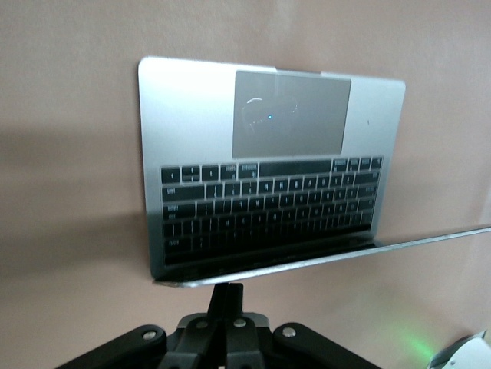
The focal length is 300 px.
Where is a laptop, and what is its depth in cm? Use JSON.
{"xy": [266, 159], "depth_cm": 31.8}
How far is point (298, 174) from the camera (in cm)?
33.9
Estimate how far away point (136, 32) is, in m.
0.24
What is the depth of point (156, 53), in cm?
25.1
